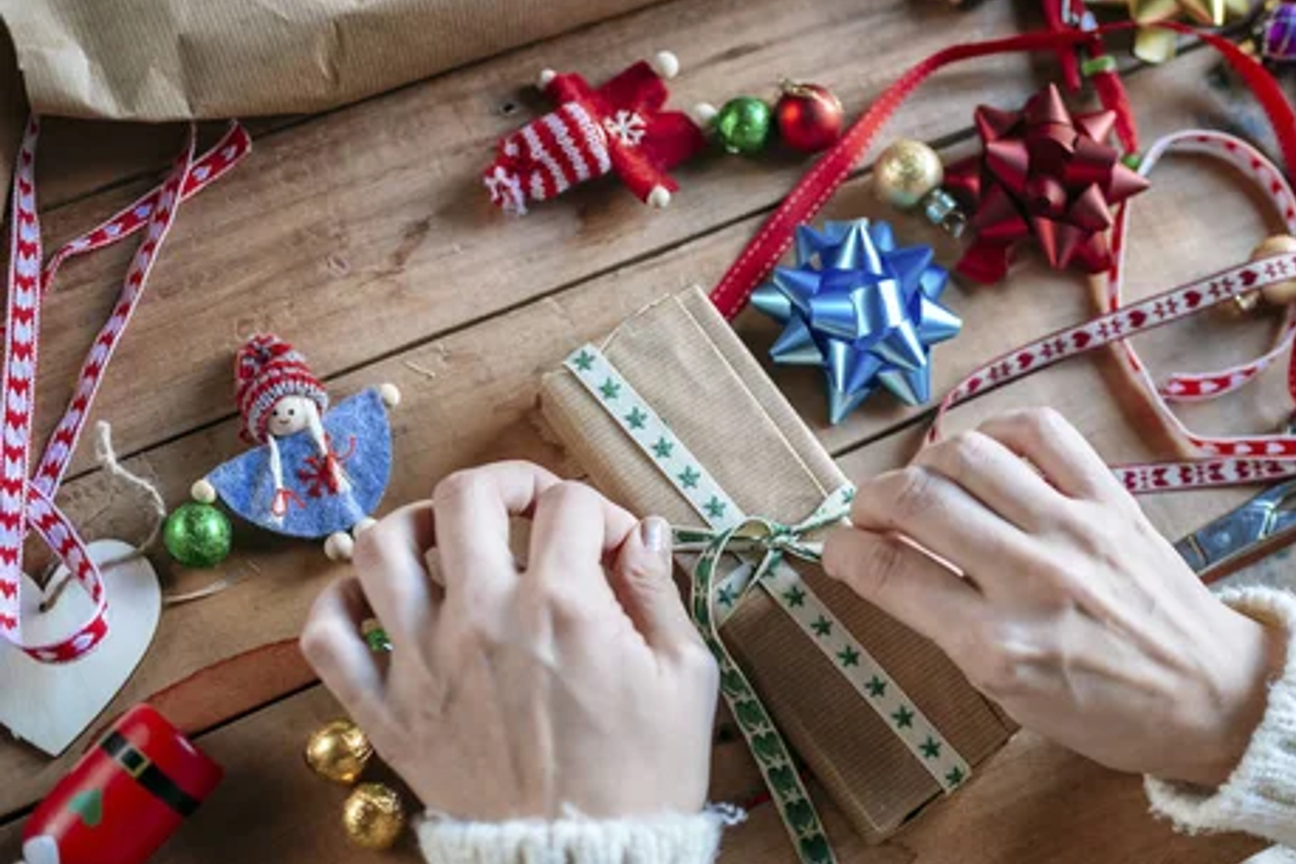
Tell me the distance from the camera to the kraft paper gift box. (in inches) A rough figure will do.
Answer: 30 inches.
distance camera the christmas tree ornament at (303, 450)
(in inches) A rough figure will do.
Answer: 30 inches.
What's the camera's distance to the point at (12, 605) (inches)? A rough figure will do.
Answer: 29 inches.
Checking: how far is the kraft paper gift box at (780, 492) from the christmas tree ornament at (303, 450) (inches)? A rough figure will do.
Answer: 7 inches.
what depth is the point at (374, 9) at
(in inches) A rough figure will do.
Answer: 31 inches.
